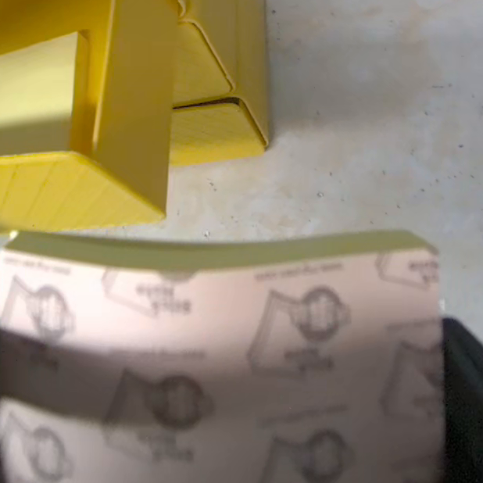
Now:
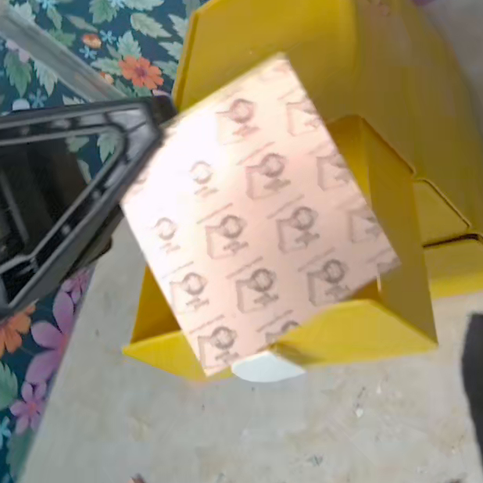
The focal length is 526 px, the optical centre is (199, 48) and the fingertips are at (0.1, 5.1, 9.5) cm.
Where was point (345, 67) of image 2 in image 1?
out of view
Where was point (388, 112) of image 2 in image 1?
out of view
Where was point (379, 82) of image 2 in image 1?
out of view
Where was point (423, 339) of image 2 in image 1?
[146, 208]
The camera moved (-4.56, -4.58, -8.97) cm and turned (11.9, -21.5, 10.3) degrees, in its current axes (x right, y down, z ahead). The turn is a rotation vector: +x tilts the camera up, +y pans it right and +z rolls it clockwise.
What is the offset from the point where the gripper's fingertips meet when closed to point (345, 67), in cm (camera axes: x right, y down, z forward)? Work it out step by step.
Same point in image 1: out of view, so can't triangulate
Estimated depth ≈ 32.5 cm
Right of the camera = (x - centre x) * depth / focal length = (345 - 199) * 32.5 / 526 = 9.0 cm
Down from the camera = (y - centre y) * depth / focal length = (67 - 48) * 32.5 / 526 = 1.2 cm
Offset = (right, down, depth) - fingertips = (9.0, 1.2, 32.5) - (0.1, 5.1, 9.5) = (8.9, -3.9, 23.0) cm
Between the fingers? no
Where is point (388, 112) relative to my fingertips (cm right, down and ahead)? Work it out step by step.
Same point in image 1: out of view, so can't triangulate
Estimated depth ≈ 33.0 cm
Right of the camera ≈ 11.8 cm
Down from the camera ≈ 3.7 cm
Offset = (right, down, depth) - fingertips = (11.8, 3.7, 33.0) - (0.1, 5.1, 9.5) = (11.7, -1.4, 23.5) cm
Between the fingers? no
